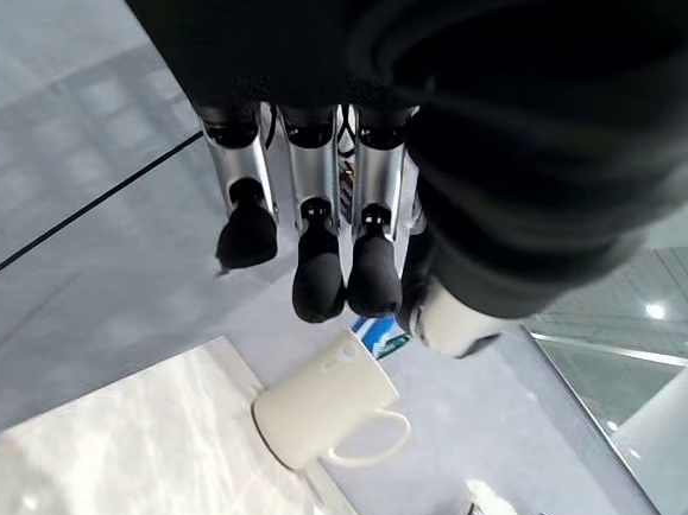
Taking depth into account, the spot at pixel column 314, row 285 and the spot at pixel column 316, row 163 are 4.6 cm apart.
The spot at pixel column 374, row 167 is more remote from the camera than the spot at pixel column 298, row 83 by 6.4 cm.
The difference in camera distance, the spot at pixel column 360, row 248 minus the spot at pixel column 563, row 269, is 7.7 cm.
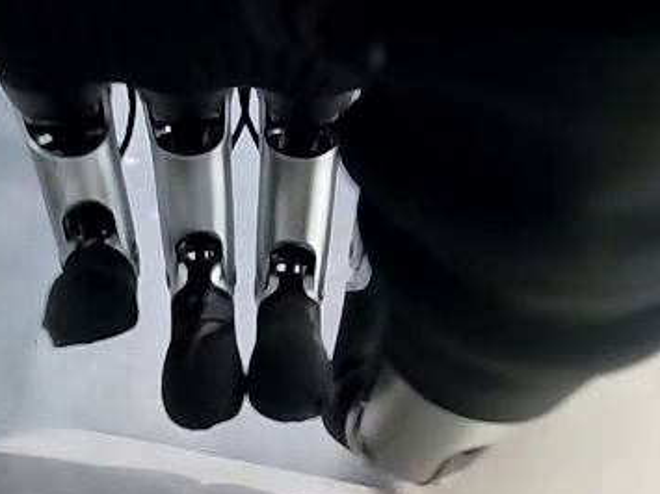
Taking depth into account, the spot at pixel column 564, row 305 and the spot at pixel column 274, row 320 are 7.8 cm apart.
